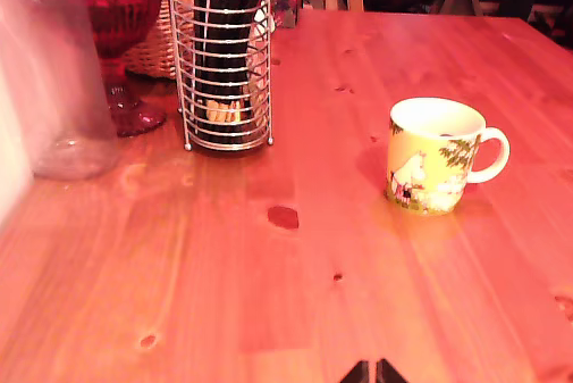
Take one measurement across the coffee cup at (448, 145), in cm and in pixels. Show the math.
Physical size ≈ 10.2 cm
Opposite edges: (445, 212), (451, 100)
Apparent size = √((451 − 445)² + (212 − 100)²) = 112 px
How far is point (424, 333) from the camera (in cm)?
34.7
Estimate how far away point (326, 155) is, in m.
0.54
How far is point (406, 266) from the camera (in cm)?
40.1
